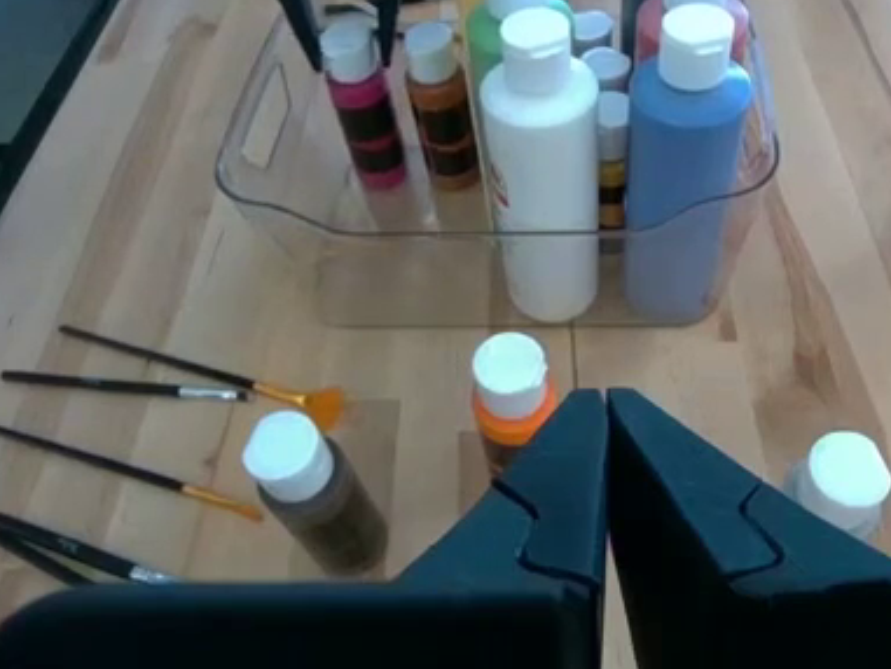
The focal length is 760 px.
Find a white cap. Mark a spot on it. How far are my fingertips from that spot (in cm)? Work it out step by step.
Where the fingertips would meet: at (620, 428), depth ≈ 10.9 cm
White cap: at (286, 452), depth ≈ 26.1 cm
Forward = object depth − fingertip depth = 26.1 − 10.9 = 15.2 cm
Right of the fingertips ≈ -10.1 cm
Down from the fingertips ≈ 3.4 cm
Total distance = √(forward² + right² + down²) = √(15.2² + (-10.1)² + 3.4²) = 18.6 cm
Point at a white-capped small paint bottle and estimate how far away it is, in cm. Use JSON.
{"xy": [838, 483], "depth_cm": 24.3}
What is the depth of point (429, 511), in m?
0.350
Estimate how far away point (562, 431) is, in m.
0.089
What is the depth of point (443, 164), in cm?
45.0
